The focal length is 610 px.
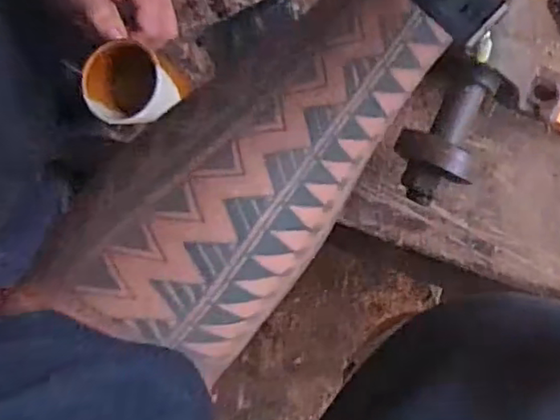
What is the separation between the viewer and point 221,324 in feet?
0.93

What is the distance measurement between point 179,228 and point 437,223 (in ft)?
1.21

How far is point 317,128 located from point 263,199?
3.7 cm

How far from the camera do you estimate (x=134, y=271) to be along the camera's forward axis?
0.26 m

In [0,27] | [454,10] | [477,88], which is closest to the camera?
[454,10]

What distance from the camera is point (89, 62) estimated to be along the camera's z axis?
22.96 inches

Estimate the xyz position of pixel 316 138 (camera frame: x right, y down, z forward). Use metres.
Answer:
(0.016, -0.030, 0.250)

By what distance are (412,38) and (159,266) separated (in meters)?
0.14

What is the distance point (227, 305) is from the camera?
27.9cm

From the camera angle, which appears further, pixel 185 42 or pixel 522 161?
pixel 185 42

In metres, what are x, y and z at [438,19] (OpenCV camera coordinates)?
(0.063, -0.077, 0.232)

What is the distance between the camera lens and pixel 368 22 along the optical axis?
0.761 ft

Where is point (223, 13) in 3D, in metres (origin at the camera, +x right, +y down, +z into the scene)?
(-0.057, -0.208, 0.643)

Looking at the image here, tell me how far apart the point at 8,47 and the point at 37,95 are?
0.05 meters

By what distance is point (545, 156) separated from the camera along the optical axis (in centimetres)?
54.0

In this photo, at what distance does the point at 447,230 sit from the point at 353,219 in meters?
0.09

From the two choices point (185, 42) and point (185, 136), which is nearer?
point (185, 136)

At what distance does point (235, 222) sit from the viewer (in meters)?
0.26

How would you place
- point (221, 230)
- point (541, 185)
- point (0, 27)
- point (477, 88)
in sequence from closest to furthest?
point (221, 230) < point (477, 88) < point (541, 185) < point (0, 27)

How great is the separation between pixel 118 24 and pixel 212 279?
40.0 cm

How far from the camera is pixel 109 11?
581 mm

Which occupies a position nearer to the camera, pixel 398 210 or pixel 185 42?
pixel 398 210

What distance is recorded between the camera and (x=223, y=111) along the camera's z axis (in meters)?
0.26
